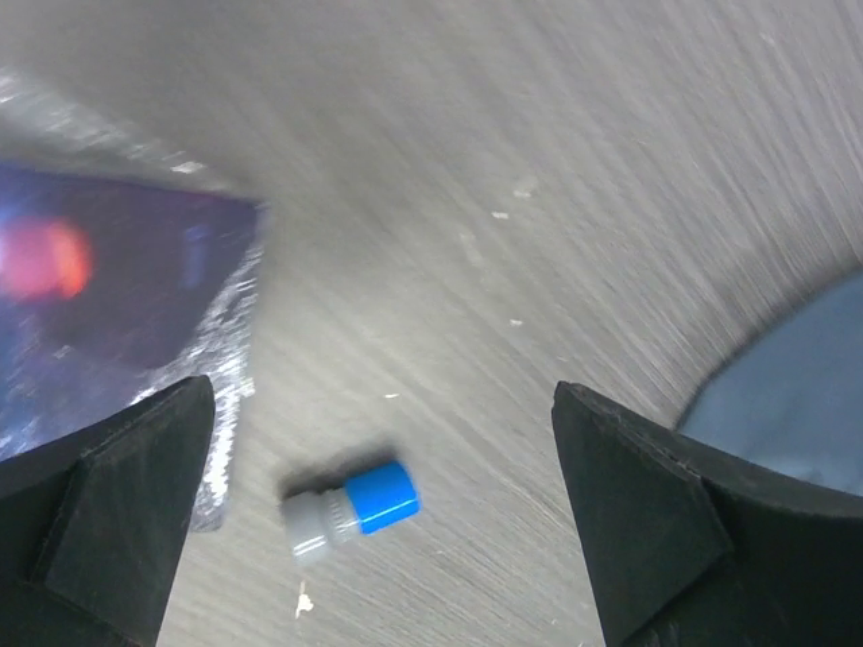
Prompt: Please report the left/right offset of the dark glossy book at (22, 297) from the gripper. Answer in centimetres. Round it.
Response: Left by 13 cm

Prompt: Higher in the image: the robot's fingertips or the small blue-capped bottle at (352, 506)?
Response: The robot's fingertips

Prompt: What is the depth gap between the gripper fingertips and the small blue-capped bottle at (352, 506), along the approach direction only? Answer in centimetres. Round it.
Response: Approximately 3 cm

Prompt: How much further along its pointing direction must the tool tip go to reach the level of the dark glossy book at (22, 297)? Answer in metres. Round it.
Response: Approximately 0.06 m

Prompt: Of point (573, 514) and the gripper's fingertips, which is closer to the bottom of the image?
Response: Point (573, 514)

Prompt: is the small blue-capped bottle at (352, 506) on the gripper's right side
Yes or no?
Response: No

